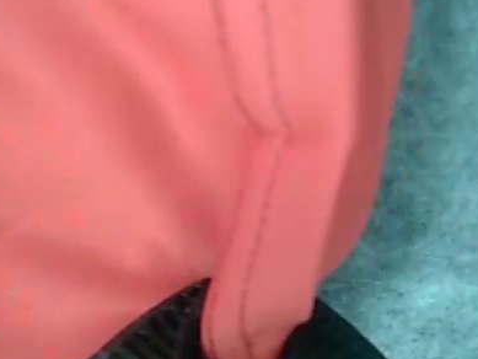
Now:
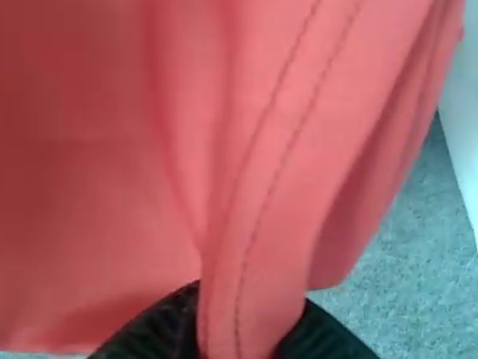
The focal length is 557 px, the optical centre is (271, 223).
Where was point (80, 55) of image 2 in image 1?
out of view
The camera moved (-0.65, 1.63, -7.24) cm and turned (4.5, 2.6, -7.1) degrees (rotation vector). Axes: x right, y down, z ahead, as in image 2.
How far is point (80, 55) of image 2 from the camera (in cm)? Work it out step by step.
Same point in image 1: out of view, so can't triangulate
Estimated depth: about 15.8 cm
